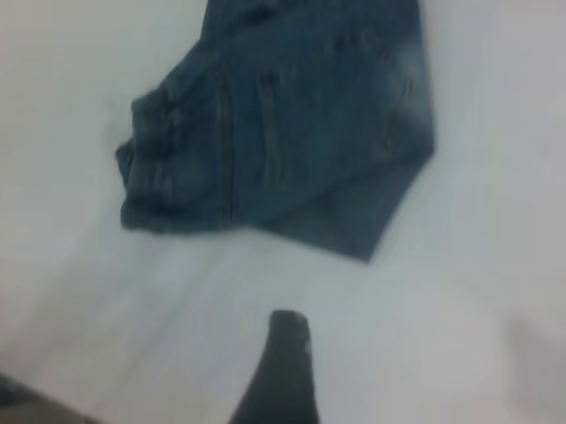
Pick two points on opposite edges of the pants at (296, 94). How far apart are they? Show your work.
Real size ≈ 26.9 cm
Edge pixels: (165, 77), (431, 112)
Apparent size = √((431 − 165)² + (112 − 77)²) = 268 px
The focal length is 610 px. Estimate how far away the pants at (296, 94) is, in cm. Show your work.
Depth = focal length × real size ÷ apparent size = 610 × 26.9 ÷ 268 = 61.2 cm
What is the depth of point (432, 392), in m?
0.508
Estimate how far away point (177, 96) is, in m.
0.615
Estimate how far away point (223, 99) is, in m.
0.593
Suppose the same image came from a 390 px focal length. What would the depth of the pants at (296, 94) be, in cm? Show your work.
Depth = focal length × real size ÷ apparent size = 390 × 26.9 ÷ 268 = 39.1 cm
